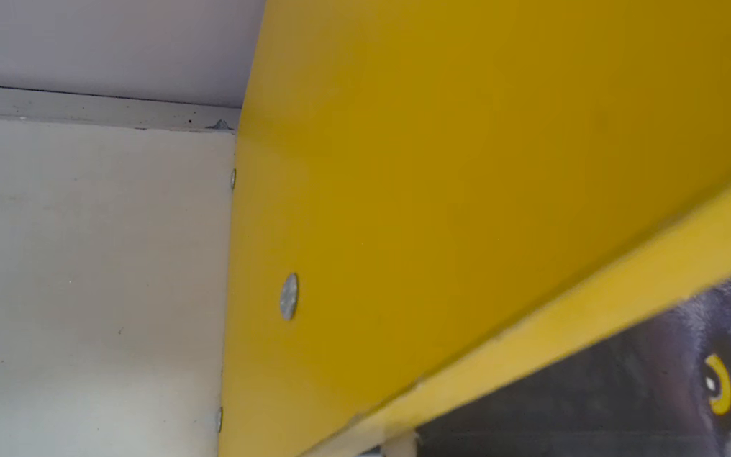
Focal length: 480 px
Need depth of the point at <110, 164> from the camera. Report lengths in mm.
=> 278 millimetres.
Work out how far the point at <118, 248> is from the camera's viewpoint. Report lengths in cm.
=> Looks like 25.7 centimetres.
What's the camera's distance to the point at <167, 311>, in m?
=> Somewhere near 0.249 metres.
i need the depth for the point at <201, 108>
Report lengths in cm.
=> About 33.7 centimetres from the camera.
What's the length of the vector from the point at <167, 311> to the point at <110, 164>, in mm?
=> Around 84 millimetres, point to point.
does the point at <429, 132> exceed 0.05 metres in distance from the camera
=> Yes.
